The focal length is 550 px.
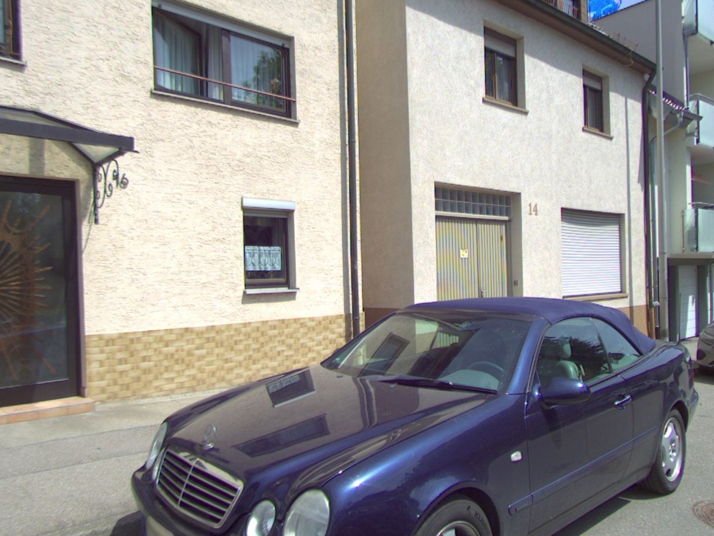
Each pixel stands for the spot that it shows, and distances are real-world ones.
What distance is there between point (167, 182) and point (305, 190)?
6.30 ft

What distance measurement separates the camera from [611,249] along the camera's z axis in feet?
43.4

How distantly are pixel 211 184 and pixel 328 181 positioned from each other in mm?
1783

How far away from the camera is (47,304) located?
5254 millimetres

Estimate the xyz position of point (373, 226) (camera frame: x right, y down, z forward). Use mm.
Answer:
(263, -674, 9295)

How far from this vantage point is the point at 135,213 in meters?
5.81

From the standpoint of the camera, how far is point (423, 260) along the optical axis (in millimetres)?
8832

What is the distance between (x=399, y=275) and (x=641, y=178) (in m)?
8.48

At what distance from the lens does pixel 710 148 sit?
1587 centimetres

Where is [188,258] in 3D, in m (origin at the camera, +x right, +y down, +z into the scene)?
(-1.91, -0.10, 6.21)

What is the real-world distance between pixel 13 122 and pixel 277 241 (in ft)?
12.3

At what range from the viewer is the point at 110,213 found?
18.4 ft

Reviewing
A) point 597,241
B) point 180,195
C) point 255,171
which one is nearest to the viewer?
point 180,195

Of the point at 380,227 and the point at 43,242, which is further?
the point at 380,227

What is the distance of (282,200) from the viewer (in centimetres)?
705

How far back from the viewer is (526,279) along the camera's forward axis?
424 inches

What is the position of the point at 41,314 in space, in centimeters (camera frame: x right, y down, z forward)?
(-307, 43, 526)

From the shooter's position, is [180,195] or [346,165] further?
[346,165]

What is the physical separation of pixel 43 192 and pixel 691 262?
18.2m

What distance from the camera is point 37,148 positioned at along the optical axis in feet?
16.9

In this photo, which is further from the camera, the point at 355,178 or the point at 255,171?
the point at 355,178

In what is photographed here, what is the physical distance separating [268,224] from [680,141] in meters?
12.8

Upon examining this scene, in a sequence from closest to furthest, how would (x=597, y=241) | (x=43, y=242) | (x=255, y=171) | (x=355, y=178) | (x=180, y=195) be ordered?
(x=43, y=242), (x=180, y=195), (x=255, y=171), (x=355, y=178), (x=597, y=241)
